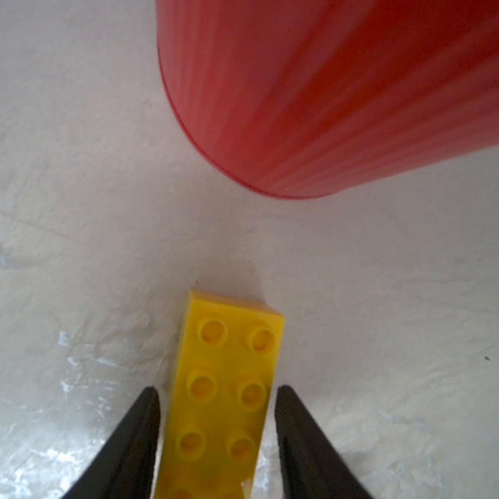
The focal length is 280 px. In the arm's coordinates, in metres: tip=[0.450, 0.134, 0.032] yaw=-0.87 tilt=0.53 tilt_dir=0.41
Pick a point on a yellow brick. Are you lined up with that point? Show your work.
Yellow brick: pixel (228, 345)
Where the gripper would land: (219, 406)
Error right in the image ≈ 0.003 m
Error up in the image ≈ 0.020 m
Image right, in the arm's axes = (cos(yaw), sin(yaw)) = (cos(-0.87), sin(-0.87)) = (0.645, -0.764)
Image up, in the arm's axes = (-sin(yaw), cos(yaw)) = (0.764, 0.645)
Move = error right * image right + error up * image up = 0.003 * (0.645, -0.764) + 0.020 * (0.764, 0.645) = (0.017, 0.011) m
New position = tip + move = (0.450, 0.134) + (0.017, 0.011) = (0.467, 0.145) m
Distance to move = sqrt(0.017^2 + 0.011^2) = 0.02025 m
Lined up (within 0.02 m)? 0.02025 >= 0.02, so no
